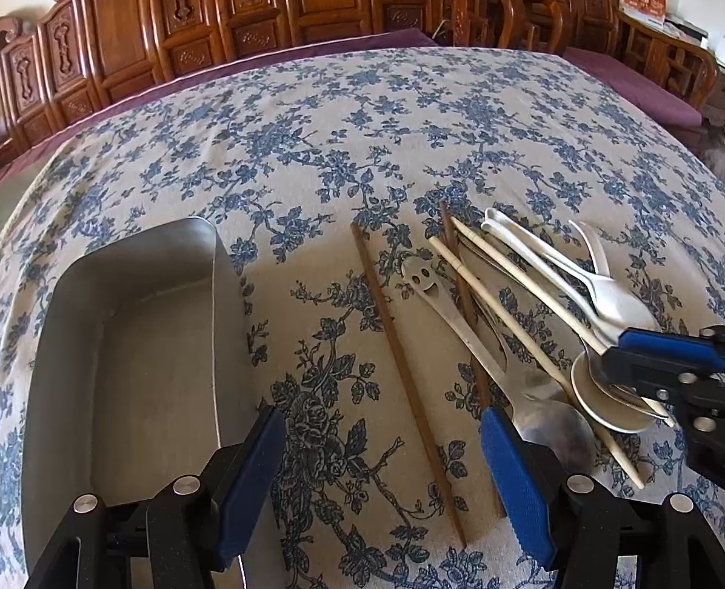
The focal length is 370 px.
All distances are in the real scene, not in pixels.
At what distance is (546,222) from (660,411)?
165 mm

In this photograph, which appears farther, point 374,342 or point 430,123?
point 430,123

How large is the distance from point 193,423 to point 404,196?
0.215 metres

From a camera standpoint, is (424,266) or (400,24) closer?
(424,266)

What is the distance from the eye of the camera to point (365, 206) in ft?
0.904

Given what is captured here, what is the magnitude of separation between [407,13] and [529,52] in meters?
0.645

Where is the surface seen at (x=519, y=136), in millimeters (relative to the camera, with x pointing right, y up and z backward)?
(159, 167, -337)

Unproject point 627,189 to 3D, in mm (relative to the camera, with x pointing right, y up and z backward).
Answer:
(251, 106, -282)

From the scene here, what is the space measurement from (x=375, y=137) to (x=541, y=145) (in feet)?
0.555

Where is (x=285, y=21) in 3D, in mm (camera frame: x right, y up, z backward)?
(-259, 883, -950)

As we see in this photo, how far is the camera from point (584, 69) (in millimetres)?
774

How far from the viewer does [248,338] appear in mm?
211

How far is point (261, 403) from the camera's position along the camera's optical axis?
186 millimetres

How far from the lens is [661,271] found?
22.2cm

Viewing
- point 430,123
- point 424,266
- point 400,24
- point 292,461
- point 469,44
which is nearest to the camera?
point 292,461

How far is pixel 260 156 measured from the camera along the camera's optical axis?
0.335 metres

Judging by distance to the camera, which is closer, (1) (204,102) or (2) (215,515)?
(2) (215,515)

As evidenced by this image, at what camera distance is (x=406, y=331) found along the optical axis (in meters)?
0.207

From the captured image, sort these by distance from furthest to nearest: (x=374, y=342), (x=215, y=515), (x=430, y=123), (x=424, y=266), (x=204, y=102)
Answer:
1. (x=204, y=102)
2. (x=430, y=123)
3. (x=424, y=266)
4. (x=374, y=342)
5. (x=215, y=515)

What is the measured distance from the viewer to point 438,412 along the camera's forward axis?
0.578 ft

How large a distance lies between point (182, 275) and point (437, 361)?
0.564 feet

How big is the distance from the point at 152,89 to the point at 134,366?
1163 millimetres

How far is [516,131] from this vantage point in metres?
0.340
